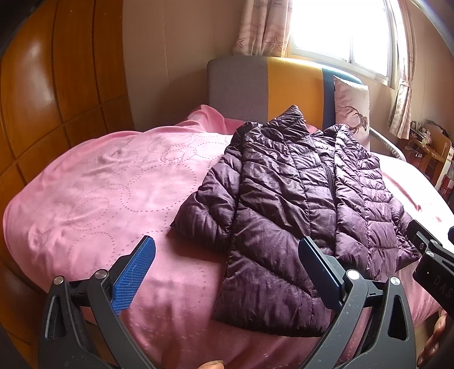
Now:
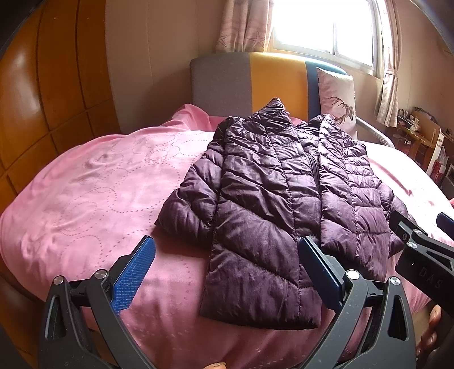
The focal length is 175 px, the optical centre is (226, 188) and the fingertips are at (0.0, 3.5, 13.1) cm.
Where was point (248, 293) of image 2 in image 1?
[264, 300]
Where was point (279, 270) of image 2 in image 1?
[295, 280]
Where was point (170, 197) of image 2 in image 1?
[188, 200]
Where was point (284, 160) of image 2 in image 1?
[302, 170]
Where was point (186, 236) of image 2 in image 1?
[202, 240]
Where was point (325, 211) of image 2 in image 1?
[341, 224]
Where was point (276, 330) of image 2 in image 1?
[286, 336]
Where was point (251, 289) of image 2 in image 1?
[267, 297]
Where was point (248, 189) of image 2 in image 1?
[268, 197]
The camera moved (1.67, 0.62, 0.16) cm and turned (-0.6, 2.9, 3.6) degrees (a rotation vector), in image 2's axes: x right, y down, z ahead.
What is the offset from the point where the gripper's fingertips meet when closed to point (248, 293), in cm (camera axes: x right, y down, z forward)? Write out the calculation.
Same point in image 1: (264, 300)
Lens distortion: too large to triangulate
Depth ≈ 15.5 cm
Right of the camera ≈ 2.2 cm
Down from the camera ≈ 10.7 cm
Offset = (right, down, depth) − fingertips = (2.2, 10.7, 15.5) − (0.0, 3.5, 13.1) = (2.2, 7.2, 2.4) cm
Between the fingers? no
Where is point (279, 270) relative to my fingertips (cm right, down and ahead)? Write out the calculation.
Same point in image 1: (295, 280)
Lens distortion: too large to triangulate
Depth ≈ 16.7 cm
Right of the camera ≈ 5.7 cm
Down from the camera ≈ 8.8 cm
Offset = (right, down, depth) − fingertips = (5.7, 8.8, 16.7) − (0.0, 3.5, 13.1) = (5.7, 5.3, 3.6) cm
Between the fingers? no
